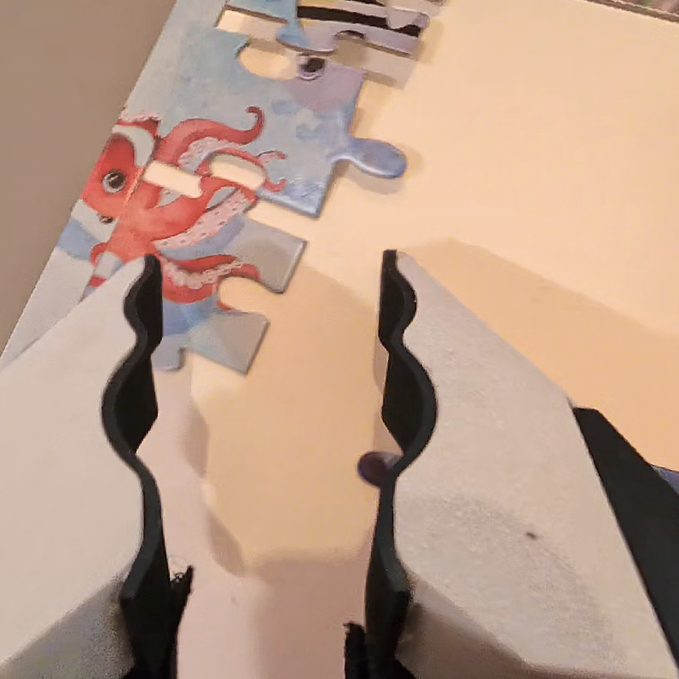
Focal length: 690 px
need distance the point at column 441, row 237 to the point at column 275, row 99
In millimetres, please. 54 mm
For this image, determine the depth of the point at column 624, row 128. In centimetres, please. 16.0 cm
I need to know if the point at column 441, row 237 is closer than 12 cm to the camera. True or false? False
